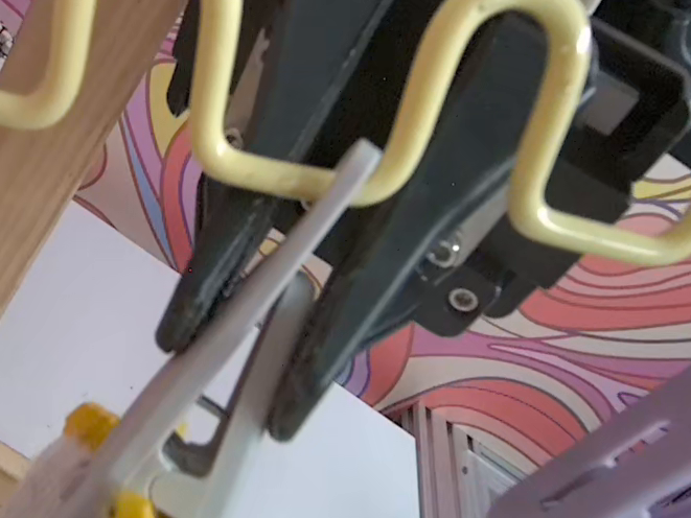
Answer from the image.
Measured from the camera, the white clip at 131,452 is 101 mm away.
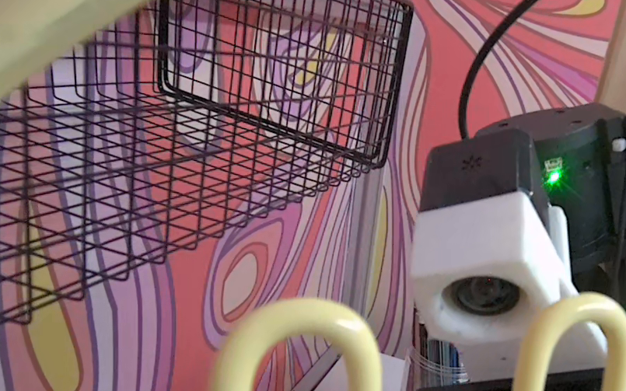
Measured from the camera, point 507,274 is 123 mm away.
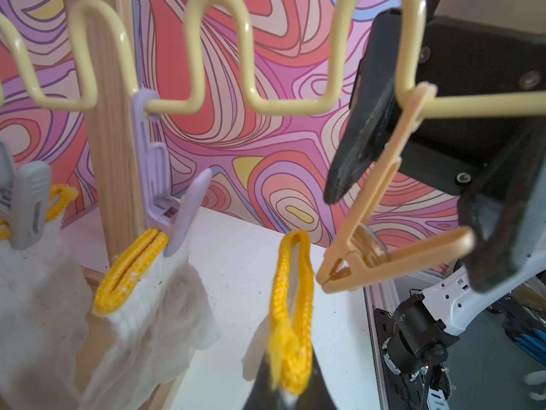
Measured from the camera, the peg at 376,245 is 84 mm away.
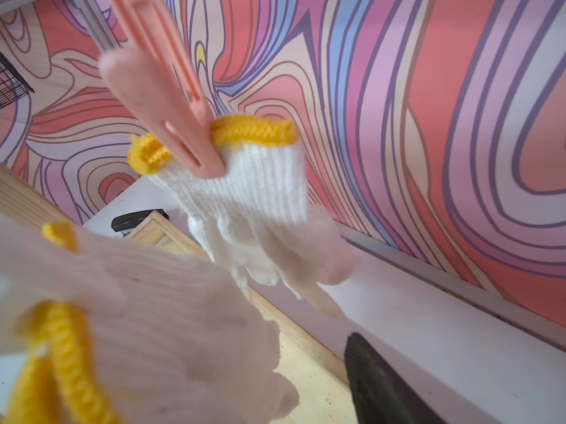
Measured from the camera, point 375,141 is 295 mm away.
